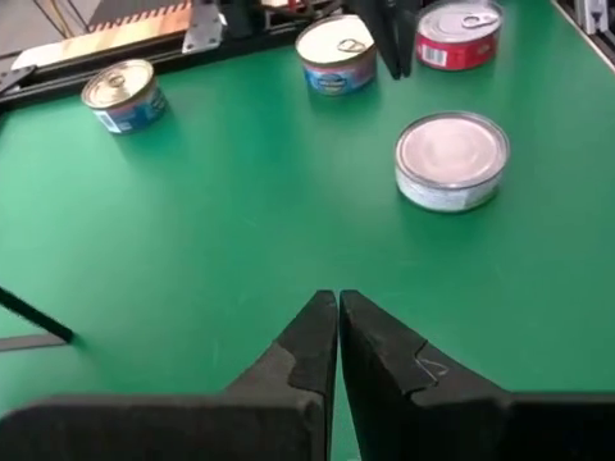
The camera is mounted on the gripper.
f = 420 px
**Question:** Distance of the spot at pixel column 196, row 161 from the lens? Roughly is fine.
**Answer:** The spot at pixel column 196, row 161 sits 422 mm from the camera.

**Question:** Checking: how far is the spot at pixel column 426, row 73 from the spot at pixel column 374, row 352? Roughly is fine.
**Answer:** A straight line from the spot at pixel column 426, row 73 to the spot at pixel column 374, row 352 would be 419 mm long.

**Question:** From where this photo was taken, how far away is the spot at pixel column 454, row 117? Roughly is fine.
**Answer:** The spot at pixel column 454, row 117 appears at a camera distance of 342 mm.

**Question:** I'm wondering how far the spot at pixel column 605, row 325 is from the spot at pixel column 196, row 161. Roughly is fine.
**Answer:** The actual distance between the spot at pixel column 196, row 161 and the spot at pixel column 605, row 325 is close to 363 mm.

